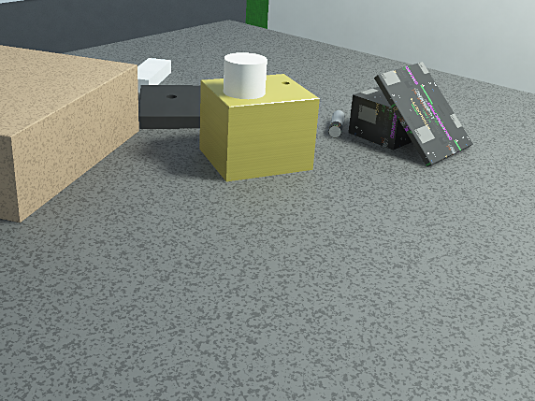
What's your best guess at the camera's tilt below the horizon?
about 28 deg

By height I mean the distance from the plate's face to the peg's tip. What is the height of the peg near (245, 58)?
about 32 mm

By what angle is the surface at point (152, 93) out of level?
about 0 deg

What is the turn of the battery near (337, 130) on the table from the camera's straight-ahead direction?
about 9 deg

